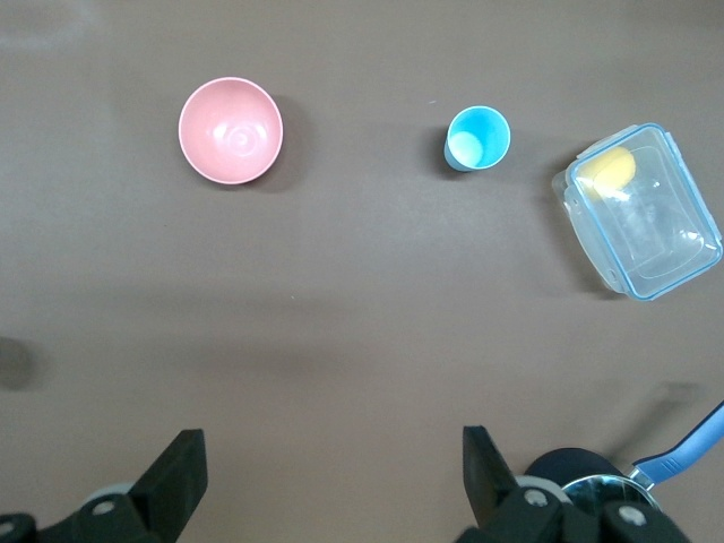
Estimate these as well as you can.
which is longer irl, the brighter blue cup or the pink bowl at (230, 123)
The pink bowl
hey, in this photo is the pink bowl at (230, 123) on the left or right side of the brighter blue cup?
Left
